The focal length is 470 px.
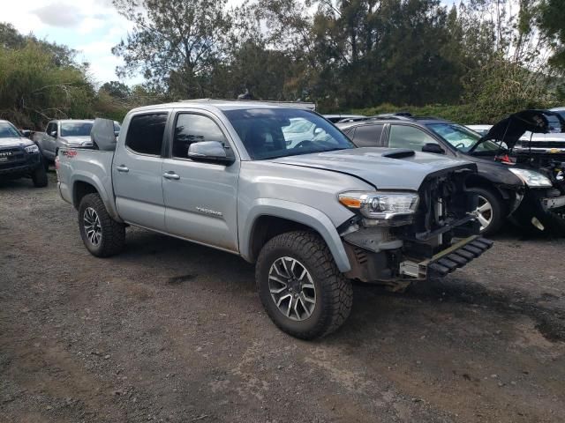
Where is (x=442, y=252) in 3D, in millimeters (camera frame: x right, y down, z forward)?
(1218, 312, 3553)

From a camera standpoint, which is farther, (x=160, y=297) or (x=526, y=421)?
(x=160, y=297)

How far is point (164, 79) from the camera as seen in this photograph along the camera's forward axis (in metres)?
37.3

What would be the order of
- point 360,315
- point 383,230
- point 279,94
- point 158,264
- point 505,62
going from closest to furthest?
point 383,230 → point 360,315 → point 158,264 → point 505,62 → point 279,94

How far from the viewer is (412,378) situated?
10.3ft

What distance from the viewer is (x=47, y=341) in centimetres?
376

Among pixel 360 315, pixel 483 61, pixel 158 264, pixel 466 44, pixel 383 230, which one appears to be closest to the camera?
pixel 383 230

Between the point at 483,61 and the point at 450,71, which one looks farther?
the point at 450,71

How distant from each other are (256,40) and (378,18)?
10.2 metres

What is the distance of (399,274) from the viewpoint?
333 cm

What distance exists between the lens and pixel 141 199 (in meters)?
5.00

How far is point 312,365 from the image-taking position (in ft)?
10.9

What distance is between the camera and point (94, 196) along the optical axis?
18.7ft

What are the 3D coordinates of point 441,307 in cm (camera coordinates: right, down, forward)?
(145, 88, 424)

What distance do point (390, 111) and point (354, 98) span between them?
8.04 m

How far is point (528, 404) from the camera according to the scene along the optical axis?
284 cm

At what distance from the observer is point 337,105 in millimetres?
34406

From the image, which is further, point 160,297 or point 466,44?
point 466,44

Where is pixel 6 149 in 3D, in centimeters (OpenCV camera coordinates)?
(-639, -144, 1084)

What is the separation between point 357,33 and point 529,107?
18730 millimetres

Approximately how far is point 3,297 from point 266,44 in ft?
117

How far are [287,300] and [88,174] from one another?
10.8 ft

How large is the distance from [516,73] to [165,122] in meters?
17.3
